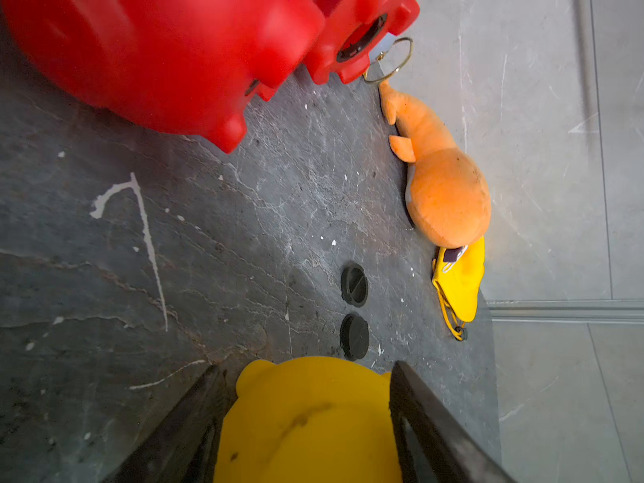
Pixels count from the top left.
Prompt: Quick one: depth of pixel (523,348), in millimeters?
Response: 674 mm

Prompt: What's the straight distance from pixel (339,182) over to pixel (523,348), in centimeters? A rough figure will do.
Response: 68 cm

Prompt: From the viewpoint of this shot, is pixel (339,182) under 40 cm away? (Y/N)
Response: Y

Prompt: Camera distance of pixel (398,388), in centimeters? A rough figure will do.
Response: 8 cm

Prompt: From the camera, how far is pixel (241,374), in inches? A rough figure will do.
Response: 6 in

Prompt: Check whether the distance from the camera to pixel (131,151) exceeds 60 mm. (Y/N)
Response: Y

